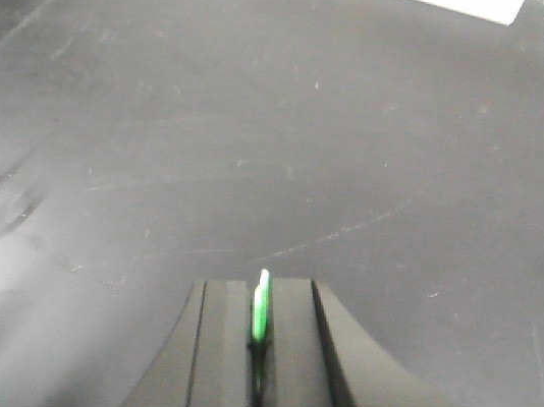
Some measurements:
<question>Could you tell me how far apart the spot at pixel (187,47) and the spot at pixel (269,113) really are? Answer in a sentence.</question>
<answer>The actual distance between the spot at pixel (187,47) and the spot at pixel (269,113) is close to 11.8 centimeters.</answer>
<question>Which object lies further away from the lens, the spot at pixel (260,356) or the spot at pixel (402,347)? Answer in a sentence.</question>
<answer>Between the spot at pixel (260,356) and the spot at pixel (402,347), the object deeper in the scene is the spot at pixel (402,347).</answer>
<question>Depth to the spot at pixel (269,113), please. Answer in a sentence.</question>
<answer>From the lens, the spot at pixel (269,113) is about 42.8 centimeters away.</answer>
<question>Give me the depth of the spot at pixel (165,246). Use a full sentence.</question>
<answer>The camera's distance to the spot at pixel (165,246) comes out to 37.2 centimeters.</answer>
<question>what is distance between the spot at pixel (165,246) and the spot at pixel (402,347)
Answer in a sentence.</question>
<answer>In the real scene, the spot at pixel (165,246) and the spot at pixel (402,347) are separated by 17.7 centimeters, point to point.</answer>
